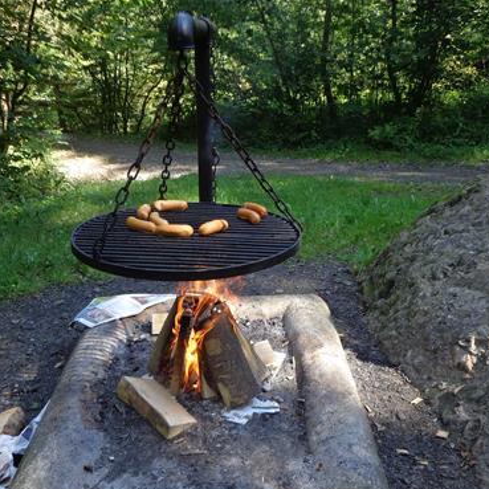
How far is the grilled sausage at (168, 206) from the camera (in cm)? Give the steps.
Endpoints: (152, 205), (188, 205)
True span ≈ 19.1 cm
Span in the image = 188 − 152 = 36 px
Focal length ≈ 550 px
Distance = focal length × true span / span in the image = 550 × 19.1 / 36 = 291.8 cm
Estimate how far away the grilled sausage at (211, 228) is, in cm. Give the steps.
Endpoints: (197, 231), (228, 222)
True span ≈ 14.8 cm
Span in the image = √((228 − 197)² + (231 − 222)²) = 32 px
Distance = focal length × true span / span in the image = 550 × 14.8 / 32 = 254.4 cm
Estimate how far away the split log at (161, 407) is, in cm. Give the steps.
Endpoints: (123, 376), (185, 431)
True span ≈ 38.9 cm
Span in the image = √((185 − 123)² + (431 − 376)²) = 83 px
Distance = focal length × true span / span in the image = 550 × 38.9 / 83 = 257.8 cm
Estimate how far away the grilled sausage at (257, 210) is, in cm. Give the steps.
Endpoints: (244, 202), (267, 214)
True span ≈ 13.8 cm
Span in the image = √((267 − 244)² + (214 − 202)²) = 26 px
Distance = focal length × true span / span in the image = 550 × 13.8 / 26 = 291.9 cm
